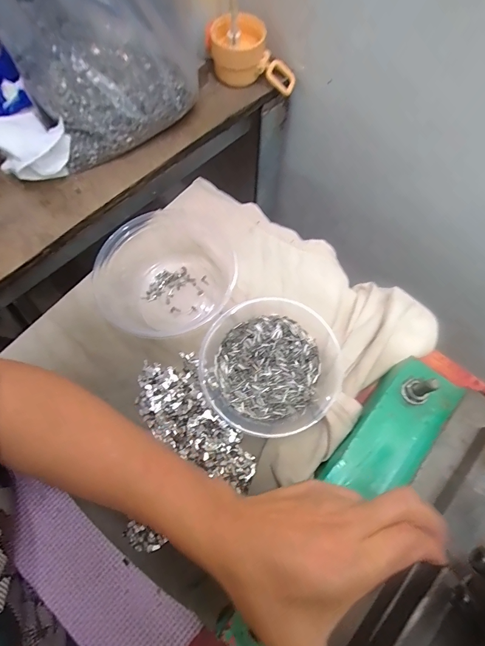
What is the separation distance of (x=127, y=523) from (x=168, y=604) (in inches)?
2.72

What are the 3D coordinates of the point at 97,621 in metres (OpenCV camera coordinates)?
(-0.115, 0.238, 0.274)

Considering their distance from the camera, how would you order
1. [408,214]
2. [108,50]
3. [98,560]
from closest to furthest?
[98,560]
[108,50]
[408,214]

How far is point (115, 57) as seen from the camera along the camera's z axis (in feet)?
1.203

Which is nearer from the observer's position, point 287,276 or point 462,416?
point 462,416

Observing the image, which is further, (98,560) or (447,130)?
(447,130)

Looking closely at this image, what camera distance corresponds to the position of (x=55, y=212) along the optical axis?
15.58 inches

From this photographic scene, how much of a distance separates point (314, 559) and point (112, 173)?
42.1 cm

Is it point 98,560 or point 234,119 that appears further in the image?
point 234,119

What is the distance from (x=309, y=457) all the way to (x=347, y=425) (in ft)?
0.137

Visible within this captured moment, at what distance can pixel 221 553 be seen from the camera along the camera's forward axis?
193 millimetres

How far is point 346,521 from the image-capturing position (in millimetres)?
198

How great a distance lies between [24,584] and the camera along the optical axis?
28.6 cm

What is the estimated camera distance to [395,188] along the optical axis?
1.595 feet

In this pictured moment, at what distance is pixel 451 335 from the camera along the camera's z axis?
1.769 ft

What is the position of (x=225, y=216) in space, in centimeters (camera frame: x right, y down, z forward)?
(-1.9, -12.3, 39.7)

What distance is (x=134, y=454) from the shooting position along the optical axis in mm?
226

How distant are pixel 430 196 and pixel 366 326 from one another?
25.3 centimetres

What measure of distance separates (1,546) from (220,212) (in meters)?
0.352

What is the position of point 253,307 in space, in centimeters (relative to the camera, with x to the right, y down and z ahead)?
(1.2, -1.6, 35.8)

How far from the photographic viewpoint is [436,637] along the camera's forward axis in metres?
0.183

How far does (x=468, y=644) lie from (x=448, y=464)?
106 millimetres

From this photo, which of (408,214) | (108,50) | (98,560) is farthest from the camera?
(408,214)
